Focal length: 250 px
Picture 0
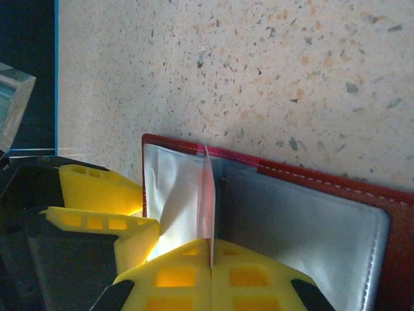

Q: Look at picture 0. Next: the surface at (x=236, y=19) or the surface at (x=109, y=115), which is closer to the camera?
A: the surface at (x=236, y=19)
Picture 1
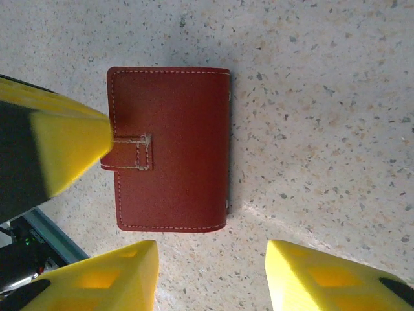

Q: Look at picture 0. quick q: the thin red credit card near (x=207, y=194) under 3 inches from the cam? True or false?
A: false
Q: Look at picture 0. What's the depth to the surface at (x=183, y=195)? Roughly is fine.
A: 6 inches
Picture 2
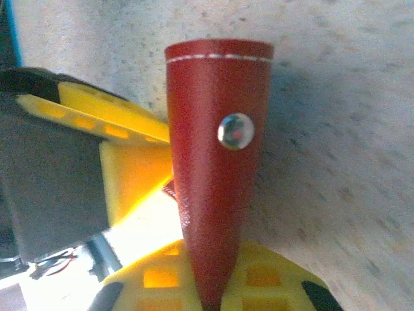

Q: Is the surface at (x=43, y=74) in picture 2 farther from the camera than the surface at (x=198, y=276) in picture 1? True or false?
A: false
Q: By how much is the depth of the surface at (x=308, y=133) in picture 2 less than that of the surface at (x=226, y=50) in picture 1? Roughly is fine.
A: 3 inches
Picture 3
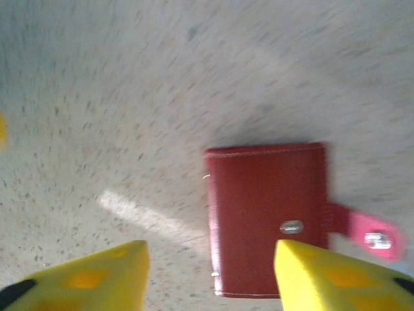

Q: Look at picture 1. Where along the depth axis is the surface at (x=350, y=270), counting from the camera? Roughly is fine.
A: 3 inches
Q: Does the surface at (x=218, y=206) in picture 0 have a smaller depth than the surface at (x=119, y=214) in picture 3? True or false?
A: true
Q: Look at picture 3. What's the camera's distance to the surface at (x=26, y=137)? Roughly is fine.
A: 8 inches
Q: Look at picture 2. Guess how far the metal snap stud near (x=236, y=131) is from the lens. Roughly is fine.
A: 2 inches
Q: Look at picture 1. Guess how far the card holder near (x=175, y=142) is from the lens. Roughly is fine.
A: 6 inches
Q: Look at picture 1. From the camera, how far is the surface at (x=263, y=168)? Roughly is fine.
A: 6 inches
